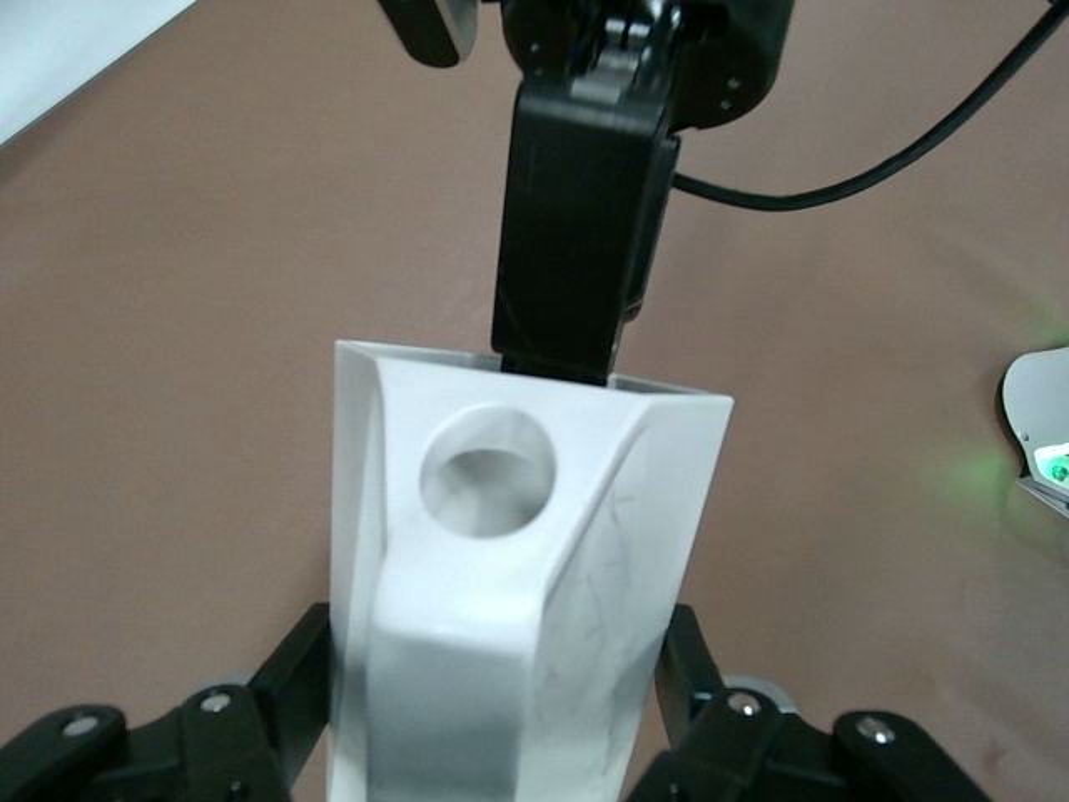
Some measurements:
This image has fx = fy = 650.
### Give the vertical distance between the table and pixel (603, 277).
It's 42.9 cm up.

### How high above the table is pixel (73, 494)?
It's 0.0 cm up.

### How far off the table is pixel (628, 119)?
Its height is 45.1 cm.

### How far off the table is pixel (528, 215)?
Its height is 43.3 cm.

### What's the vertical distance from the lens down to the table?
The camera is at 54.9 cm.

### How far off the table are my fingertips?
The drop is 37.5 cm.

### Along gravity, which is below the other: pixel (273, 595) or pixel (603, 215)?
It's pixel (273, 595).

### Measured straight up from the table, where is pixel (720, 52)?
It's 44.3 cm up.

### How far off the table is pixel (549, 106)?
It's 44.8 cm up.

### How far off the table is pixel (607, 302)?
Its height is 42.6 cm.

